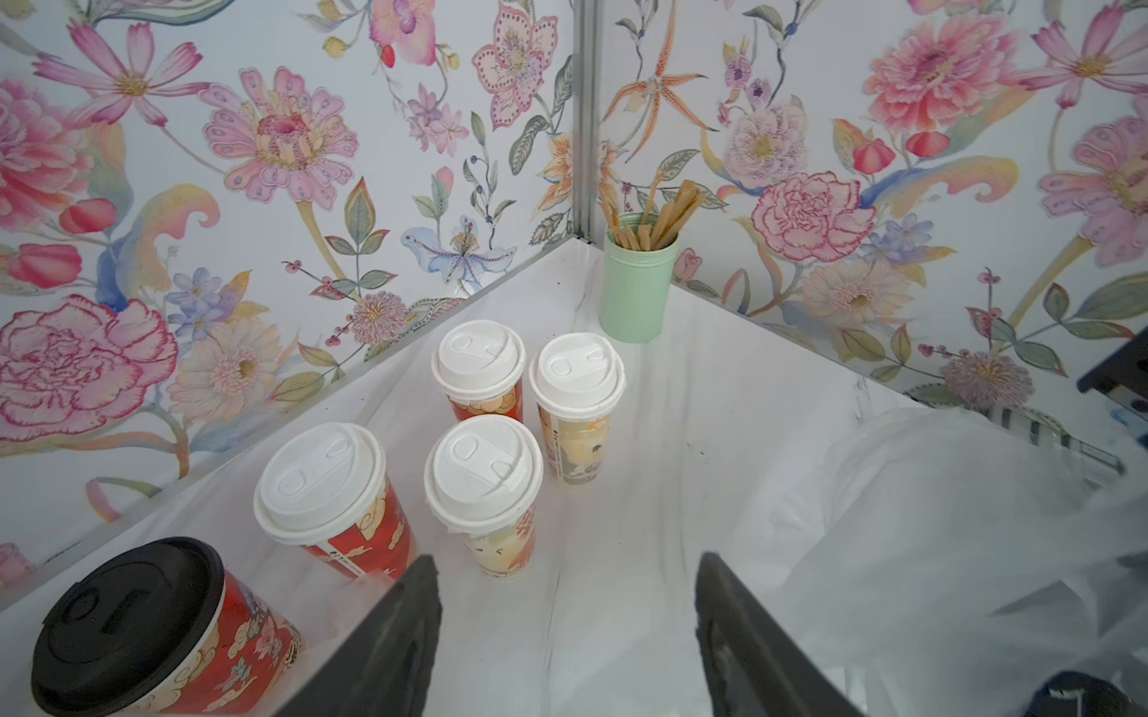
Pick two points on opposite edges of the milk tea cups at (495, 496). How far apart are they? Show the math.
Actual size ≈ 8.2 cm
Endpoints: (425, 487), (534, 501)
Size in pixels = √((534 − 425)² + (501 − 487)²) = 110 px
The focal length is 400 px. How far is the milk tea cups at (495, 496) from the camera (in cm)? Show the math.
Depth = focal length × actual size ÷ size in pixels = 400 × 8.2 ÷ 110 = 29.8 cm
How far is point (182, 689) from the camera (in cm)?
25.1
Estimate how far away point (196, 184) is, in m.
0.414
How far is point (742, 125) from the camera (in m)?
0.597
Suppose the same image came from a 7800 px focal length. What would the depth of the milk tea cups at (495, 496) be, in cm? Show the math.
Depth = focal length × actual size ÷ size in pixels = 7800 × 8.2 ÷ 110 = 581.5 cm
